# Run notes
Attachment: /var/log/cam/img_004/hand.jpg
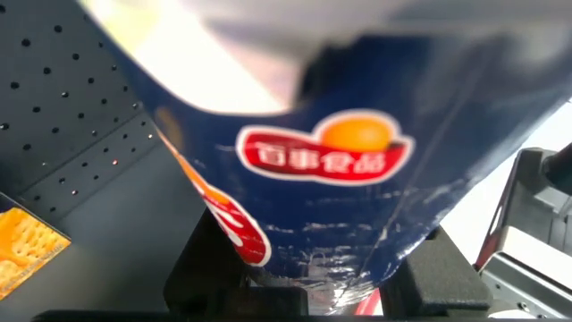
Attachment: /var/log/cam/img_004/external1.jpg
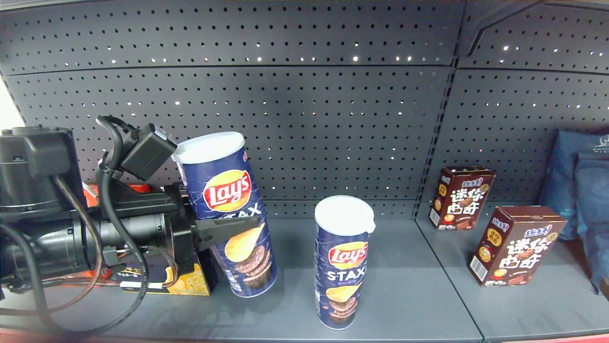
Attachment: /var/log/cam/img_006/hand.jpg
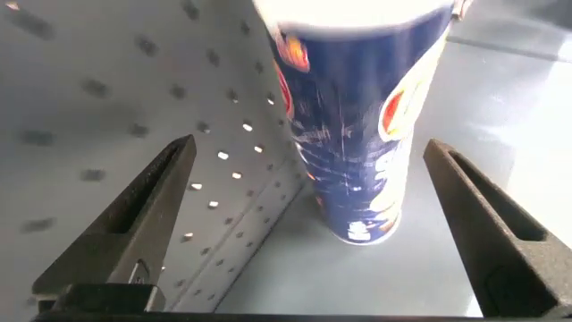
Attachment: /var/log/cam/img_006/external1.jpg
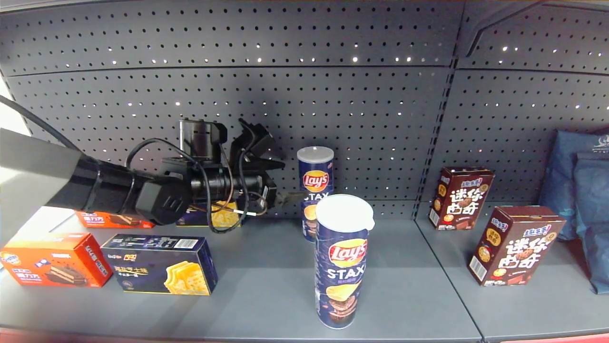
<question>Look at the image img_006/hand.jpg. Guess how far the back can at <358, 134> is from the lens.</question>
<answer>12.1 centimetres</answer>
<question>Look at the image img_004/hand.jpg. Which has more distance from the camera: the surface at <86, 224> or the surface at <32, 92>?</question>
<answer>the surface at <86, 224></answer>
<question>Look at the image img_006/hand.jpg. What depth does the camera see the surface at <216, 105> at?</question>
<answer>15.5 centimetres</answer>
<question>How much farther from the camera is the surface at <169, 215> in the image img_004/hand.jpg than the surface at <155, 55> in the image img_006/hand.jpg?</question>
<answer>19.5 centimetres</answer>
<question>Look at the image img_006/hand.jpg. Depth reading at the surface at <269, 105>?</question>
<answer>19.0 centimetres</answer>
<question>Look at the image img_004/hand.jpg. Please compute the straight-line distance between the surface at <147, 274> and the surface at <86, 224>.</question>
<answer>9.3 centimetres</answer>
